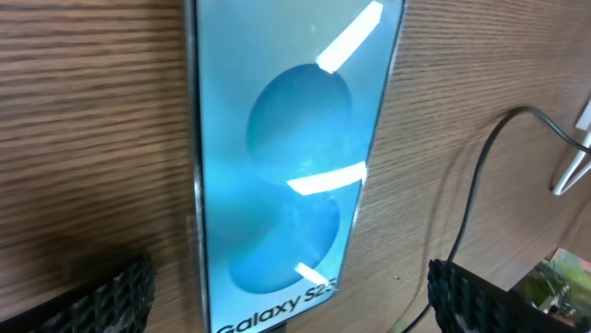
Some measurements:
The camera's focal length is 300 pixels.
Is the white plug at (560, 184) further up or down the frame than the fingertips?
The white plug at (560, 184) is further up in the frame.
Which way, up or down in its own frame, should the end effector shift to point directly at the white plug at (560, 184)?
Go down.
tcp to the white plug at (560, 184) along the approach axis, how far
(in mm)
238 millimetres or so.
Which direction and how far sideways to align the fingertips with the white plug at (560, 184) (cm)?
Probably 31.6 centimetres to the right.
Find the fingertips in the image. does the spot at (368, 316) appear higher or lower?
In the image, the spot at (368, 316) appears lower than the fingertips.
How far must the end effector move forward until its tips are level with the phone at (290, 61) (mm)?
About 18 millimetres along the axis.
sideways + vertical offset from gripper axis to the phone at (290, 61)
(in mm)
Move 1 millimetre to the left and 62 millimetres up.
